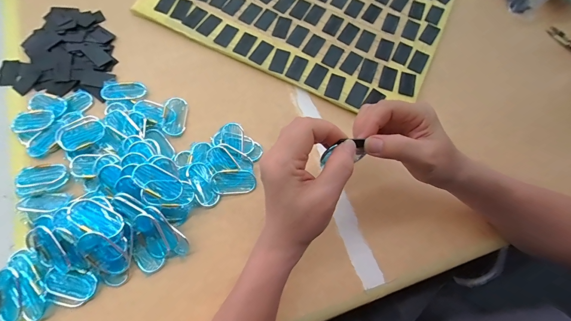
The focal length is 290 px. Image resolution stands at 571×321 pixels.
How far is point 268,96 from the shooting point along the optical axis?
0.445 metres

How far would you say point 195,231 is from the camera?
360 millimetres

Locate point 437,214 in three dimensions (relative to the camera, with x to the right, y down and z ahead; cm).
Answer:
(20.5, 7.3, 39.2)

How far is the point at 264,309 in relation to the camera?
26.7cm

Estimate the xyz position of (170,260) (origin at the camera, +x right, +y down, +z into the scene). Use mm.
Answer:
(-137, 118, 346)

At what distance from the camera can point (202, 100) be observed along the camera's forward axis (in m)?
0.435

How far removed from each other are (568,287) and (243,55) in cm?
53.7

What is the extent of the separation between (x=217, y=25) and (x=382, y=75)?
278 mm

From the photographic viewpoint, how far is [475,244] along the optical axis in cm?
37.6

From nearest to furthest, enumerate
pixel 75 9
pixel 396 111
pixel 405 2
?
pixel 396 111, pixel 75 9, pixel 405 2

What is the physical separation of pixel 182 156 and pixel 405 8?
46.3 cm

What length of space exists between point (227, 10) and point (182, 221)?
0.355 meters

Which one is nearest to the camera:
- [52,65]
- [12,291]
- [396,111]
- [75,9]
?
[396,111]

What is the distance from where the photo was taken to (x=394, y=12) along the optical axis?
0.516 metres

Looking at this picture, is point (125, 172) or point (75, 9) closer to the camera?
point (125, 172)

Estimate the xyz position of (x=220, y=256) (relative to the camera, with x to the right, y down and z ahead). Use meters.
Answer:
(-0.079, 0.116, 0.355)

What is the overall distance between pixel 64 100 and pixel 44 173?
0.108 meters

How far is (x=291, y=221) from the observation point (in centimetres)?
24.7

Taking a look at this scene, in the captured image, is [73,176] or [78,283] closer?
[78,283]

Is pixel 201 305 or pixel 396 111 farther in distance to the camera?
pixel 201 305

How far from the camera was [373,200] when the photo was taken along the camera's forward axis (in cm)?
39.5

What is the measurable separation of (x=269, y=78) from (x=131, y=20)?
9.88 inches

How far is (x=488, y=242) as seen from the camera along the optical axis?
37.6cm
